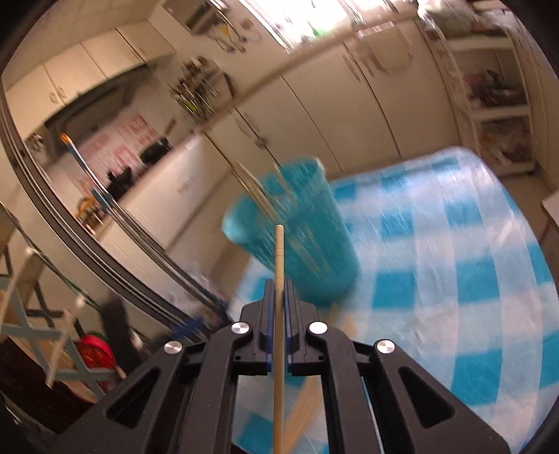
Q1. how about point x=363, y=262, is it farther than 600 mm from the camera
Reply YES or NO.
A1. NO

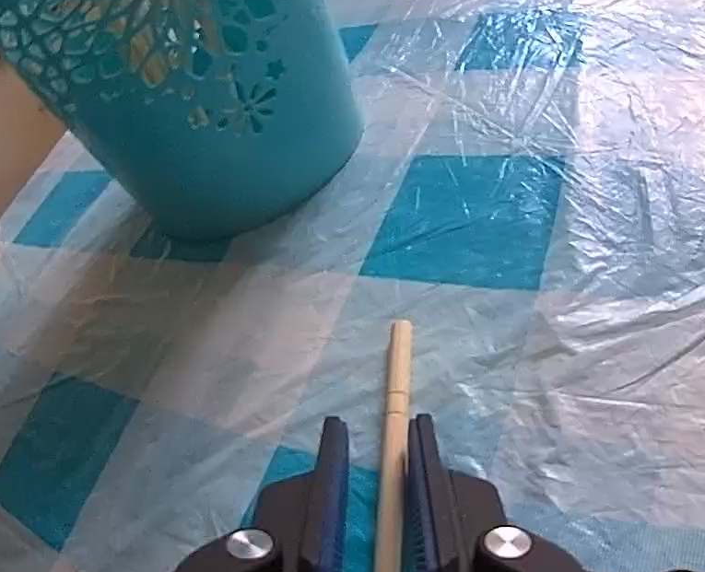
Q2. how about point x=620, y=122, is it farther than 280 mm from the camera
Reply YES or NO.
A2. NO

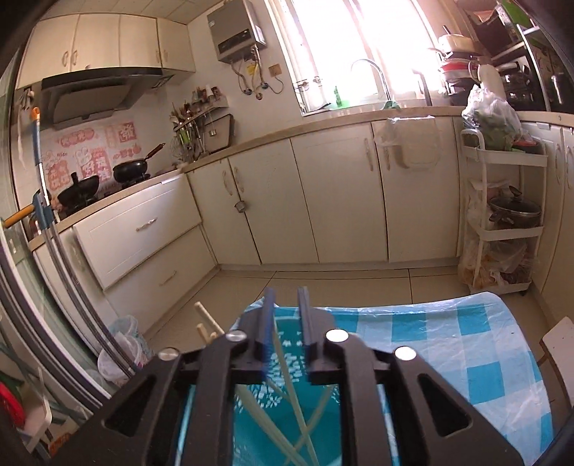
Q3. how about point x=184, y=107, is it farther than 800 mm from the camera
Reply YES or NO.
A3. YES

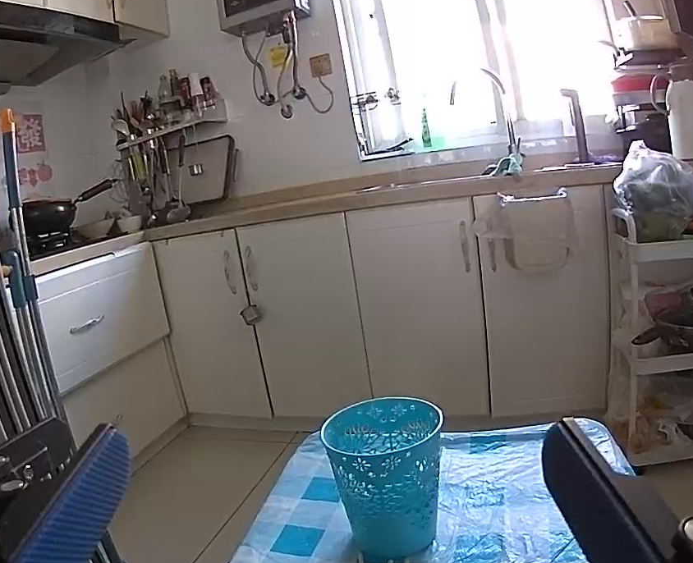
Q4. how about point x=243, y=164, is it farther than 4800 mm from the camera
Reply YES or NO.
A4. NO

